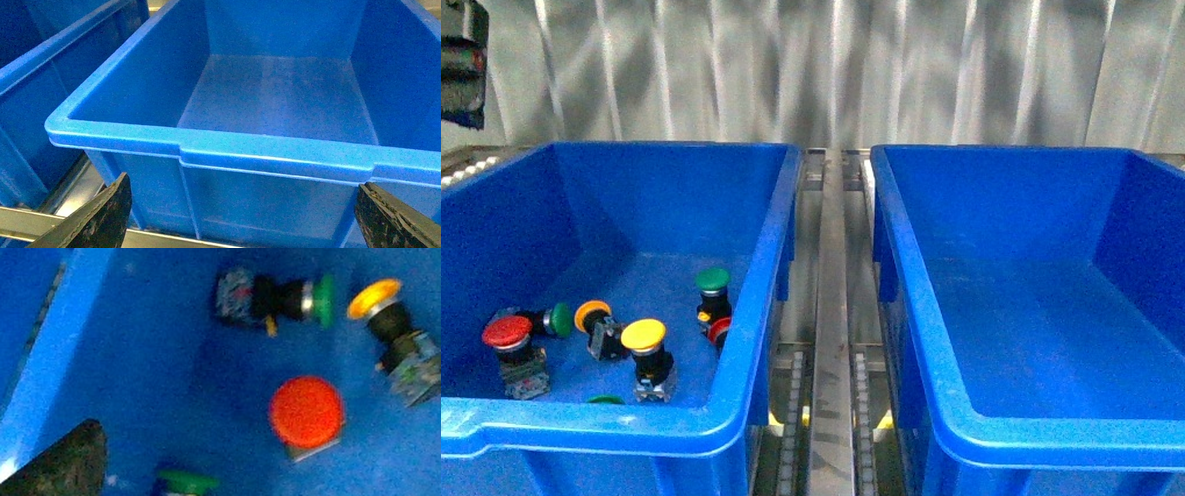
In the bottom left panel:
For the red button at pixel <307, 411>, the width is 4.0 cm.
